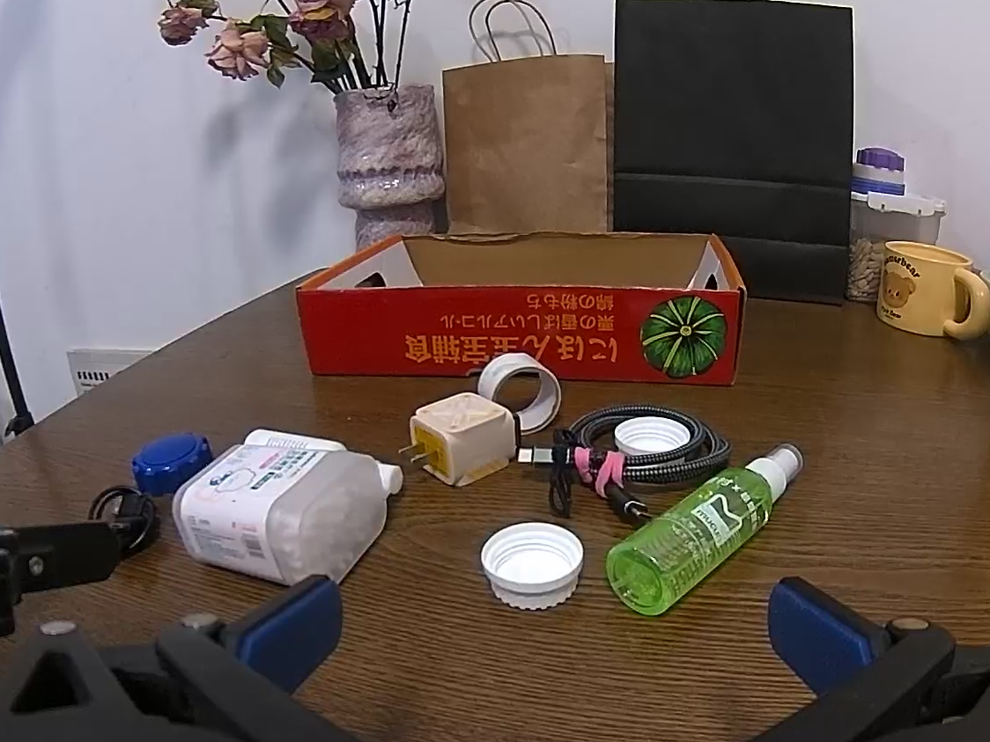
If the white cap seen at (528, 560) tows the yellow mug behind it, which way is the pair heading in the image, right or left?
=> left
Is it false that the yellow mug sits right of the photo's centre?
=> no
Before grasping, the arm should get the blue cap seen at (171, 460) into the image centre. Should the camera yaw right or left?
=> left
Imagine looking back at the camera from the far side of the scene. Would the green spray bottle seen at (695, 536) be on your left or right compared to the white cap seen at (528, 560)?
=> left
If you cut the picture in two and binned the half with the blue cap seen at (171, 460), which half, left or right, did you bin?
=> left
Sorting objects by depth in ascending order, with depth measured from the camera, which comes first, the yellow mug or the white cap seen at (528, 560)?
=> the white cap
